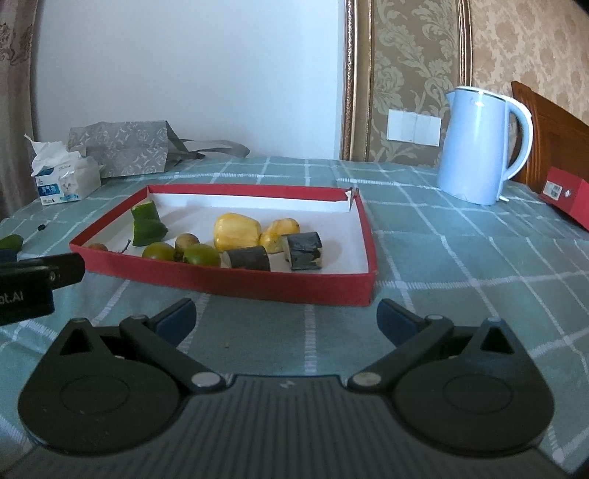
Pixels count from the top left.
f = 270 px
checking depth order, the surface at (180, 303) or the surface at (100, 192) nearer the camera? -> surface at (180, 303)
Would the surface at (486, 135) be more than 60 cm from the camera in this shot? (yes/no) -> No
Camera distance of the surface at (447, 405), in cm? Just the number. -> 4.2
Could you tell me how far apart the surface at (387, 304) and the surface at (100, 192) really are, in cm? Just the number. -> 57.5
Tell me how far into the scene the surface at (381, 7) sits, measured from the camera. [cm] Just the number. -> 52.7
The surface at (387, 304) is how far from the camera, in cm? Just the number. -> 12.0
